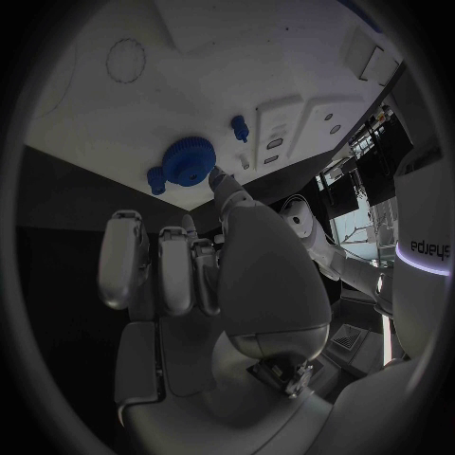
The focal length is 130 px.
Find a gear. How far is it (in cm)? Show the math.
Pixel: (190, 161)
Edges: (168, 181), (207, 141)
Apparent size = sqrt((207 - 168)^2 + (181 - 141)^2) = 56 px
Physical size: about 5.6 cm
Depth = focal length * physical size / apparent size = 130 * 5.6 / 56 = 13.0 cm
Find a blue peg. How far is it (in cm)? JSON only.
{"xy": [240, 126], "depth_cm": 10.7}
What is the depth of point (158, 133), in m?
0.089
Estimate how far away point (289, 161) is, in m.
0.228
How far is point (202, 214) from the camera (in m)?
0.357
